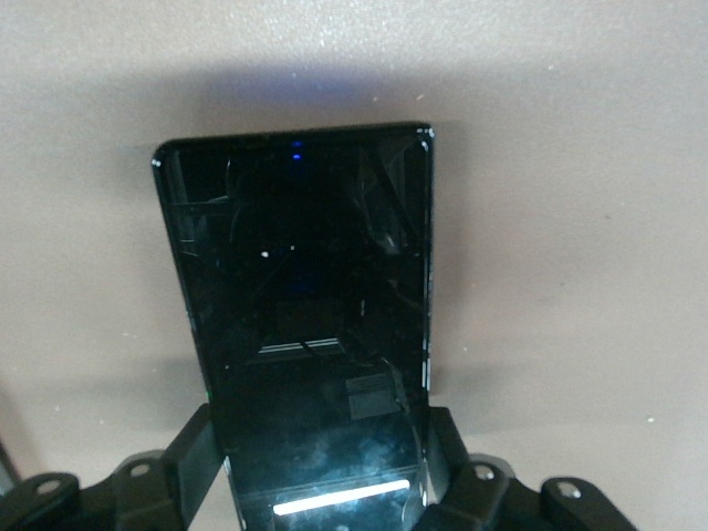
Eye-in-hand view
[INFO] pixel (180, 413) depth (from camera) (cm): 15.7
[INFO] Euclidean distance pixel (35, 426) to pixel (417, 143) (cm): 17.2
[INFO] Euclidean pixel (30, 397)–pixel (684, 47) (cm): 23.1
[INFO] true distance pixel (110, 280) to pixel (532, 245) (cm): 13.2
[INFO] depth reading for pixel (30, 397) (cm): 15.4
